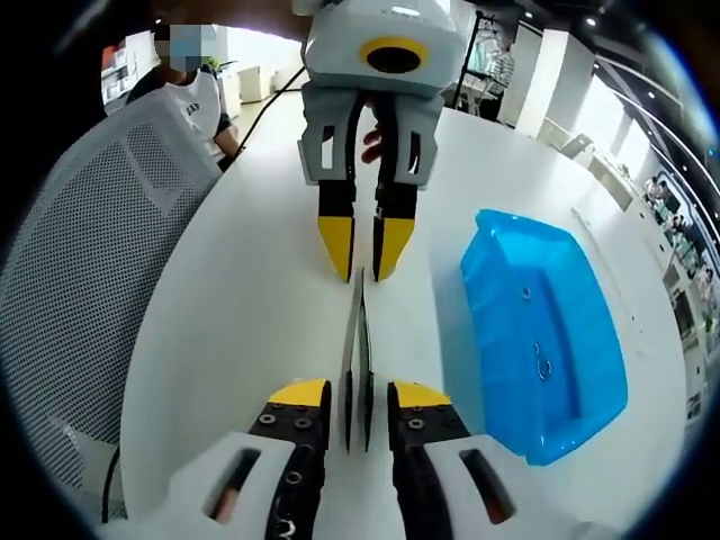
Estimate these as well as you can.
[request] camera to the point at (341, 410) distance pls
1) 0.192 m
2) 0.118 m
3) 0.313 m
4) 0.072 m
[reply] 2
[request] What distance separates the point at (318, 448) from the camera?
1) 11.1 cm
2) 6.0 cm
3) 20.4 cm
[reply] 2
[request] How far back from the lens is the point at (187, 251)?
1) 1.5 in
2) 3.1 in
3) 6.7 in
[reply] 3
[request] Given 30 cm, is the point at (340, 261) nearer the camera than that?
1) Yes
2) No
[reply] 1
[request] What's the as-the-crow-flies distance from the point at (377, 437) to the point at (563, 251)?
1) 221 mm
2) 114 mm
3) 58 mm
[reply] 1
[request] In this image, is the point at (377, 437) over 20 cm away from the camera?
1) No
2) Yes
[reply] 1
